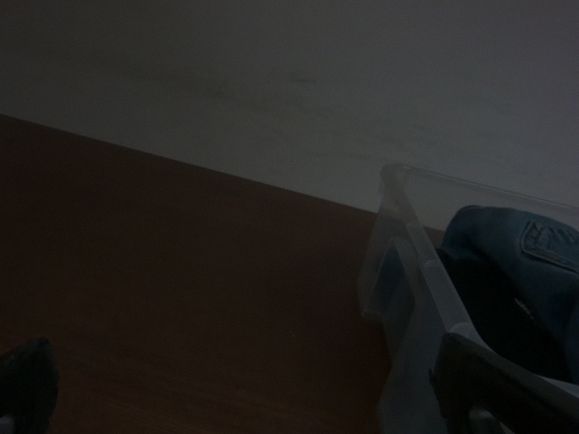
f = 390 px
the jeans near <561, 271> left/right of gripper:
Right
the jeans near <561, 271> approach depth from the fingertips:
127 millimetres
